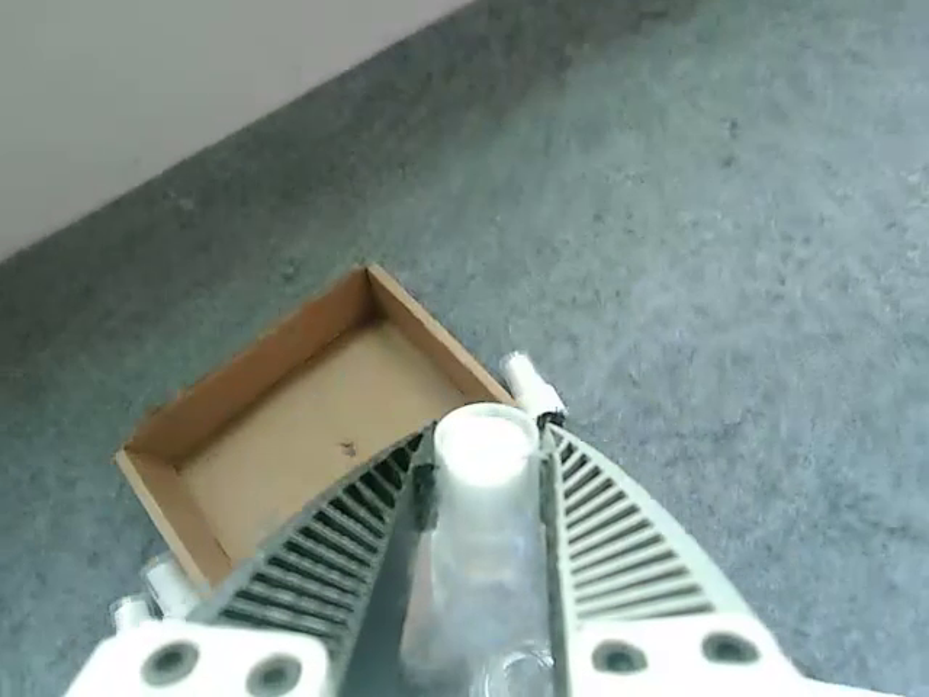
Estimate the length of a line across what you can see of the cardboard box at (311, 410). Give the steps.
Real size ≈ 15.5 cm
Opposite edges: (148, 512), (444, 328)
Apparent size = √((444 - 148)² + (512 - 328)²) = 349 px
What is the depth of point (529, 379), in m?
0.325
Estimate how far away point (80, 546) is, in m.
0.326
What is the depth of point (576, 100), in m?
0.425
